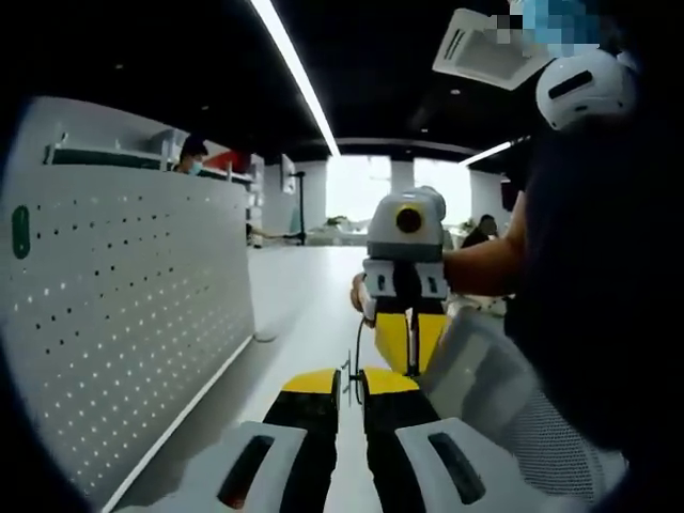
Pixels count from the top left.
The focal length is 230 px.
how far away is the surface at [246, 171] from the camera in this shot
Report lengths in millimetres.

Roughly 4354mm.

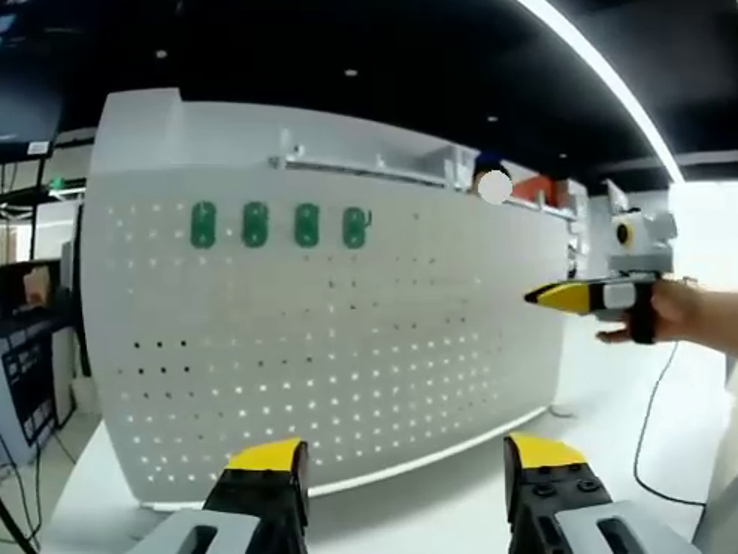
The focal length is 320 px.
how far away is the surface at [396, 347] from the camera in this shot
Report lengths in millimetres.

Roughly 360mm.

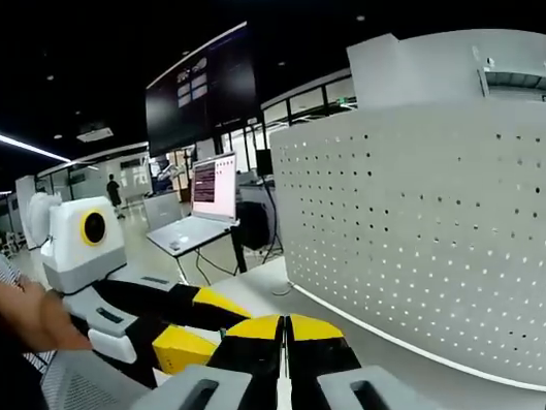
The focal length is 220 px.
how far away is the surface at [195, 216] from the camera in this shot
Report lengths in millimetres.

Roughly 924mm.

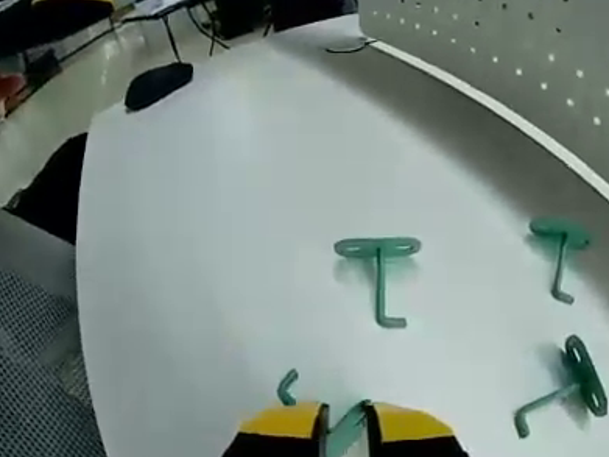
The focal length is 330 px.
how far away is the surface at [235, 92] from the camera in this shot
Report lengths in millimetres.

Roughly 338mm.

